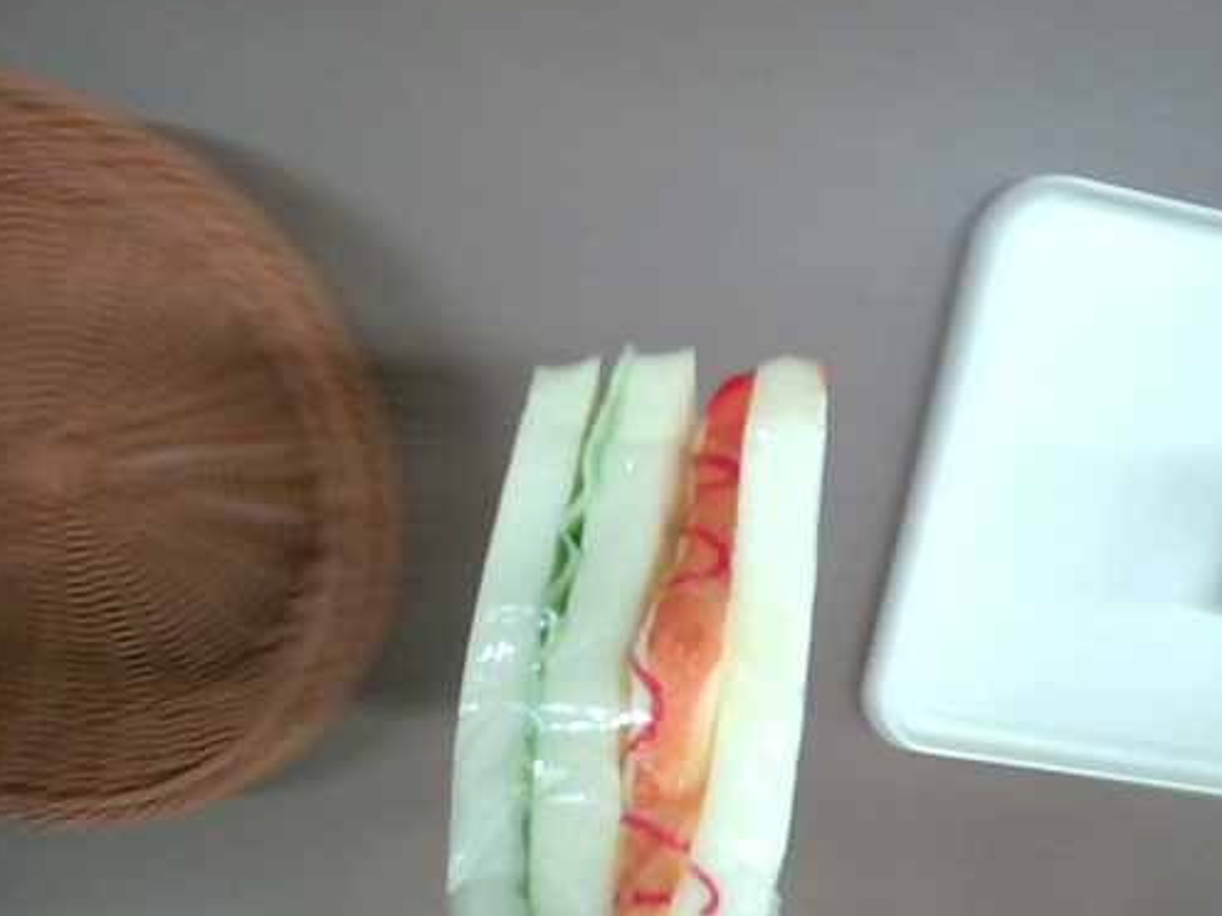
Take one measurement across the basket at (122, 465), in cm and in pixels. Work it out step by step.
Real span ~ 26.6 cm
Opposite edges: (174, 146), (174, 811)
Span in pixels = 811 - 146 = 665 px
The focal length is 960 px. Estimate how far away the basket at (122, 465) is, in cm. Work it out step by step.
Depth = focal length * real span / span in pixels = 960 * 26.6 / 665 = 38.4 cm
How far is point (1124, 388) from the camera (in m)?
0.432
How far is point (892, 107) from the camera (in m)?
0.394
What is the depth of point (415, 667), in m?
0.452
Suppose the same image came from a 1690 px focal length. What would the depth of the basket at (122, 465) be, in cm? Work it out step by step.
Depth = focal length * real span / span in pixels = 1690 * 26.6 / 665 = 67.6 cm
